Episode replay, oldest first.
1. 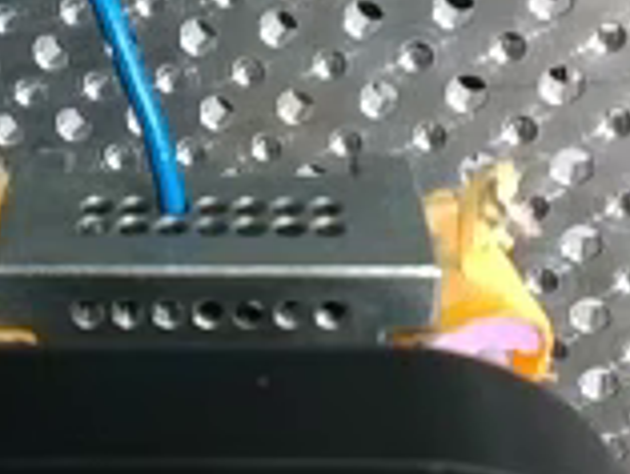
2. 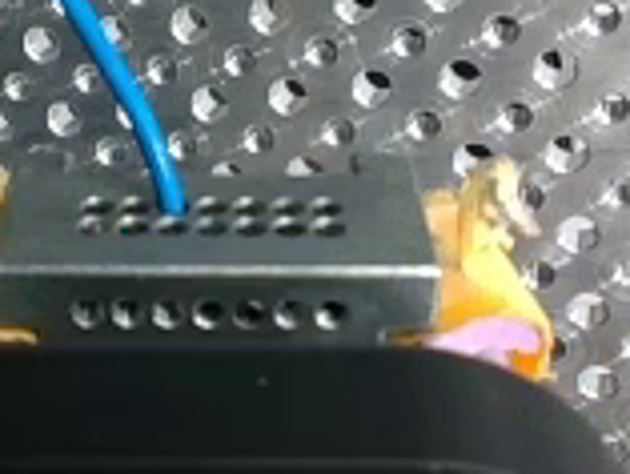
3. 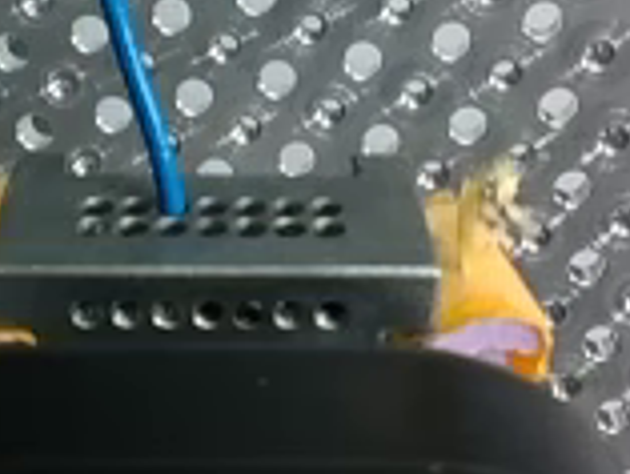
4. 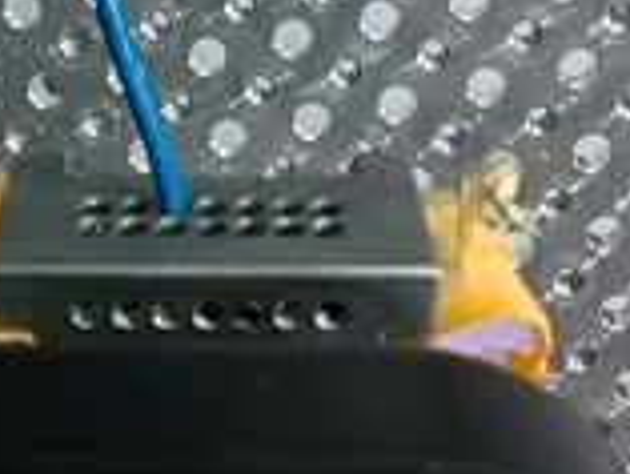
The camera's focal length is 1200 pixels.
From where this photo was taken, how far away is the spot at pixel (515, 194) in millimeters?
approx. 279 millimeters
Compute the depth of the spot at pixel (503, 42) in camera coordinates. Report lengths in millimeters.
approx. 266 millimeters
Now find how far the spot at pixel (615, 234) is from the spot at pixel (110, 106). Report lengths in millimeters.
approx. 120 millimeters
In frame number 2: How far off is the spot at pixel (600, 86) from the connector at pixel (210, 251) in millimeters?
approx. 161 millimeters
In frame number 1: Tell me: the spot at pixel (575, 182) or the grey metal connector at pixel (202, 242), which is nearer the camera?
the grey metal connector at pixel (202, 242)
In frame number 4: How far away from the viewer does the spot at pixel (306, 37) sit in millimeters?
approx. 268 millimeters
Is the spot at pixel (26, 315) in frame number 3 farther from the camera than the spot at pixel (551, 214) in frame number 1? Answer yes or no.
no
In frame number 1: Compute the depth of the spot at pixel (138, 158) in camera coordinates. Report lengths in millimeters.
approx. 299 millimeters
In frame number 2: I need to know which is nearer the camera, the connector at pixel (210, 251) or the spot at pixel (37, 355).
the spot at pixel (37, 355)
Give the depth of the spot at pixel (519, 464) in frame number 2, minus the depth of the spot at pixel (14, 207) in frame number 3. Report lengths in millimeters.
-42 millimeters
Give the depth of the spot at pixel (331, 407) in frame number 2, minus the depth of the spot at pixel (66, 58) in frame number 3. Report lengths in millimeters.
-187 millimeters
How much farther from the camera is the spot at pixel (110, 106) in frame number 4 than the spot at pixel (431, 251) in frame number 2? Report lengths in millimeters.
159 millimeters
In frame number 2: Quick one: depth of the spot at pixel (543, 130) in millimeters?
approx. 265 millimeters
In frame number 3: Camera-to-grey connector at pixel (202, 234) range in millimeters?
approx. 120 millimeters
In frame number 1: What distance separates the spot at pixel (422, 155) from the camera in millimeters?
approx. 279 millimeters
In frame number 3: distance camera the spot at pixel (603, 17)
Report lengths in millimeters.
approx. 264 millimeters
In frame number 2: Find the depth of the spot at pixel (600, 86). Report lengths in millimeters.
approx. 258 millimeters
